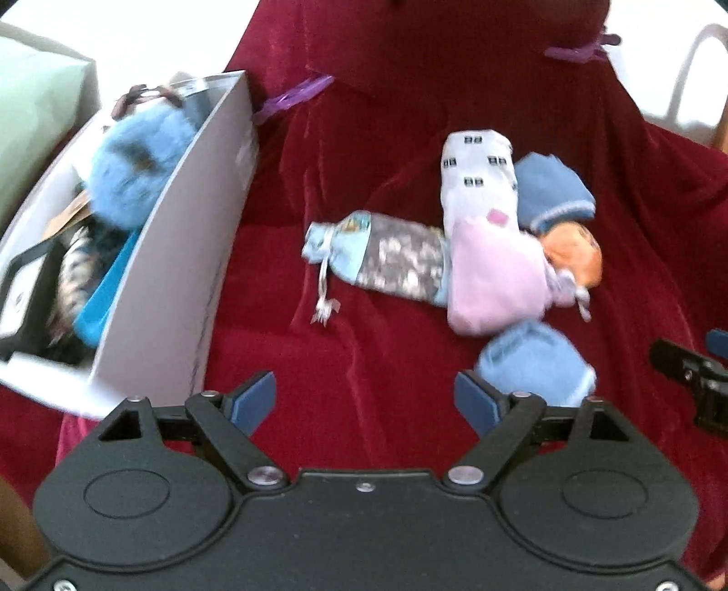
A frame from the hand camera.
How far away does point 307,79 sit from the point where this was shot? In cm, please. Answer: 29.1 cm
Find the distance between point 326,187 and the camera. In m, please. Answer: 0.325 m
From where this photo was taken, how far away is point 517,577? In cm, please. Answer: 3.5 cm
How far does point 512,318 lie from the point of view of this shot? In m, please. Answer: 0.234 m
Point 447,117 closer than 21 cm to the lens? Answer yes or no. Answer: no
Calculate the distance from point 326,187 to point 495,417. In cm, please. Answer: 28.9 cm
